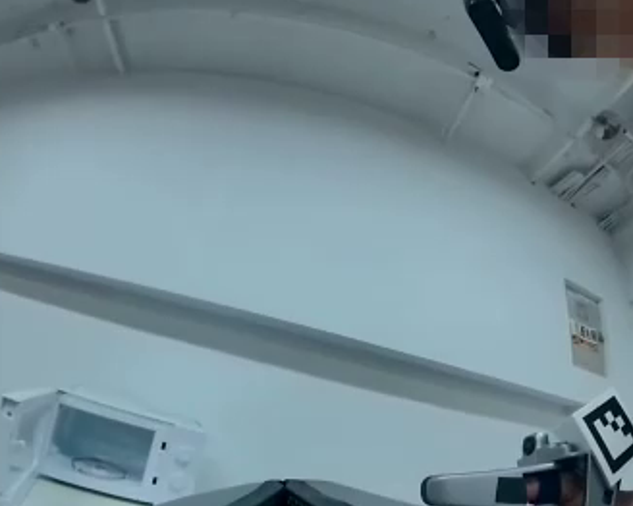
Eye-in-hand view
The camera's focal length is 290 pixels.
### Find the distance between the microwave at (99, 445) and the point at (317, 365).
919 millimeters

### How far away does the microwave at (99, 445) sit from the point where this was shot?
684 millimeters

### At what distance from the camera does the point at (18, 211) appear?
1188 millimeters

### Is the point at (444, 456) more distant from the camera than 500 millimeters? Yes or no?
Yes

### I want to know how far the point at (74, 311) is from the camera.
1108 millimeters

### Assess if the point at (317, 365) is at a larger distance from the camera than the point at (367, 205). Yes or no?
No

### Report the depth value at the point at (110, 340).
1072 millimeters

